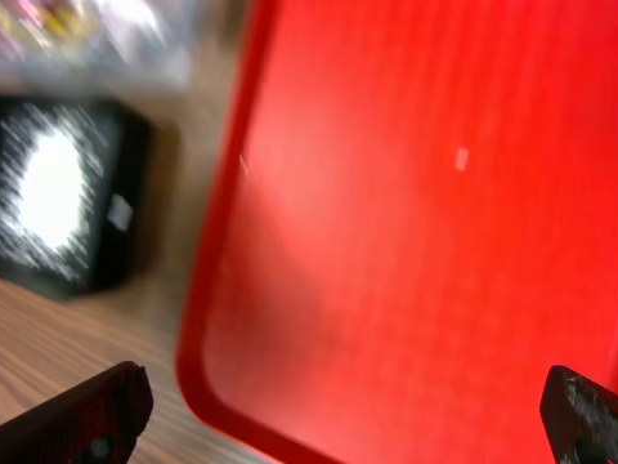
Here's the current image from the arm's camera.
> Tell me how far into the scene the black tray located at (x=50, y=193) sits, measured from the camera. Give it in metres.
The black tray located at (x=50, y=193) sits about 0.459 m away.
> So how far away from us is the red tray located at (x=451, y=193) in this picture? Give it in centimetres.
Close to 26.2 cm.
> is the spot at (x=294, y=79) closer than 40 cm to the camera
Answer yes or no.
Yes
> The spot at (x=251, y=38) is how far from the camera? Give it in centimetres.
It's 34.4 cm away.
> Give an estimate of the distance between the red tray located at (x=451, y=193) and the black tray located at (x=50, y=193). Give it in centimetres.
Roughly 41.2 cm in a straight line.
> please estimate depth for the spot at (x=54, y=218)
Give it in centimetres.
Somewhere near 45.2 cm.
